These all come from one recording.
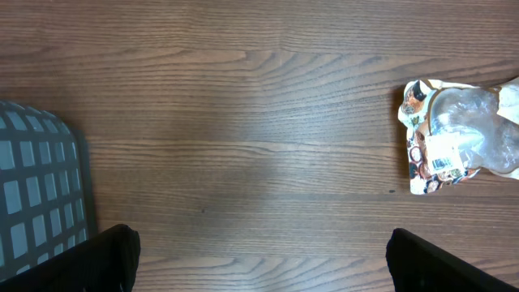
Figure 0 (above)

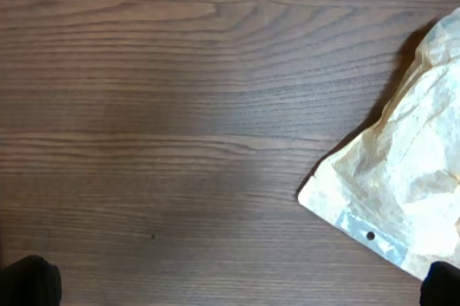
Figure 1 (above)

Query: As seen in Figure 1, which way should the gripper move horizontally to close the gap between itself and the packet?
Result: right
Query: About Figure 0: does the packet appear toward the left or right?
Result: right
